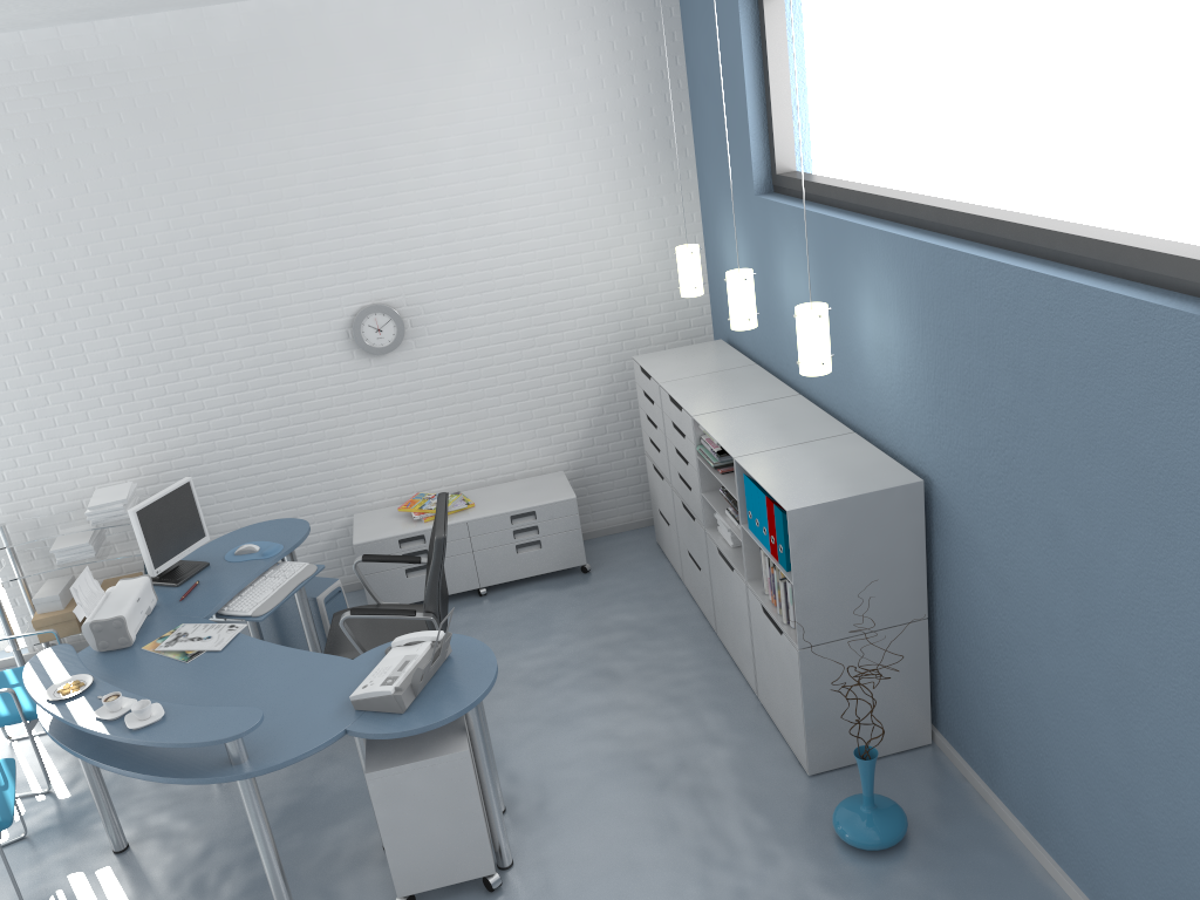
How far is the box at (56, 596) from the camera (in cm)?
550.3
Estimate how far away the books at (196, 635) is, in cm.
419.6
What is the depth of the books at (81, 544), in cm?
548.3
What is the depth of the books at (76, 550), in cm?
548.4
